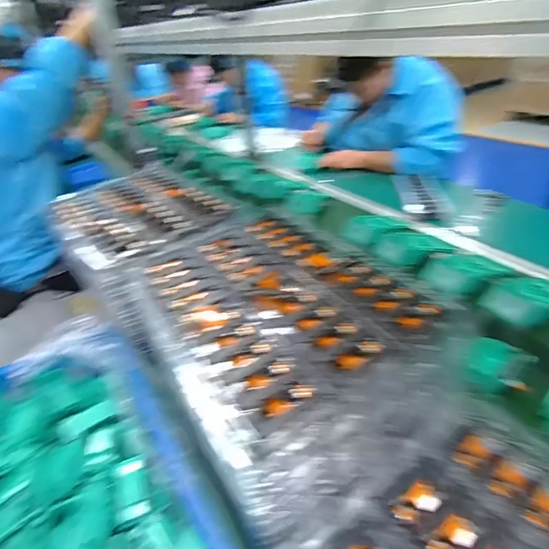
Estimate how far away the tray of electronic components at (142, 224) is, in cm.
73.0
